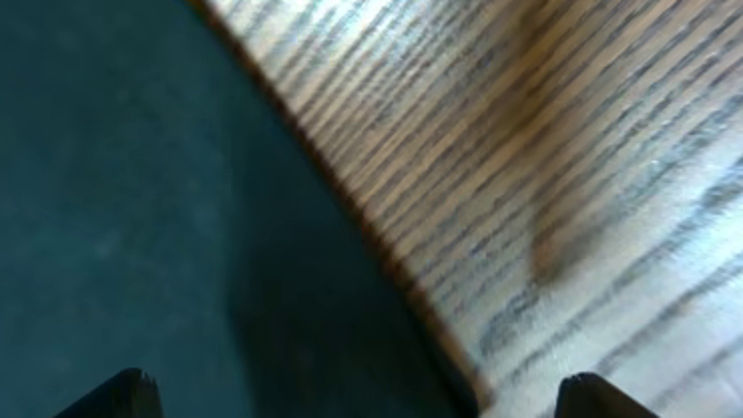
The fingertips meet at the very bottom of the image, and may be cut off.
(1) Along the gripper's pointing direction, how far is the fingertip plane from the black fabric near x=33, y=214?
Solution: 3.7 cm
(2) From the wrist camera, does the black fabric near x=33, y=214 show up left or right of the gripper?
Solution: left
